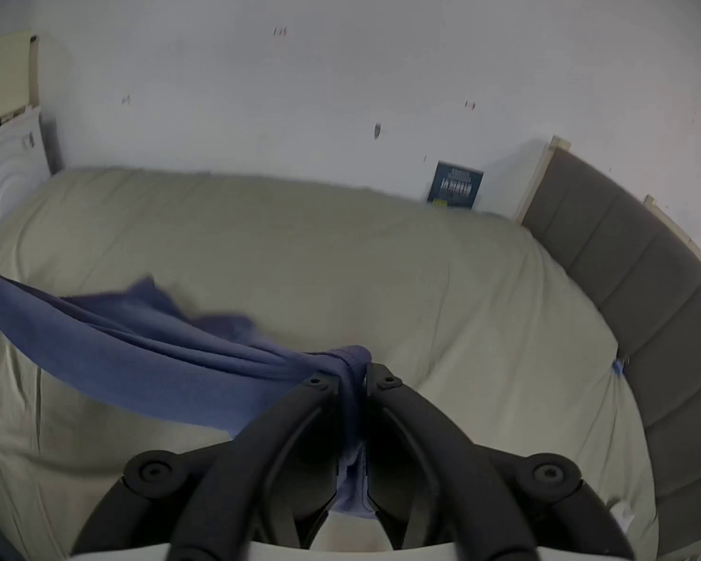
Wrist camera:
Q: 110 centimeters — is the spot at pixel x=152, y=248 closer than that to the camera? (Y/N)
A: Y
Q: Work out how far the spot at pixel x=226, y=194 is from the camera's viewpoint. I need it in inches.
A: 25 inches
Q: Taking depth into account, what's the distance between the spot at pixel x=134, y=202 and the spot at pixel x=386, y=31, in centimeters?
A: 85 centimeters
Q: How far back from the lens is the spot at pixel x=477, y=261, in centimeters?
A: 57 centimeters
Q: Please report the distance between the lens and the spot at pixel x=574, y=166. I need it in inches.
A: 22 inches
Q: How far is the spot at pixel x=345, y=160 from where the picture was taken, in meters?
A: 0.82 meters
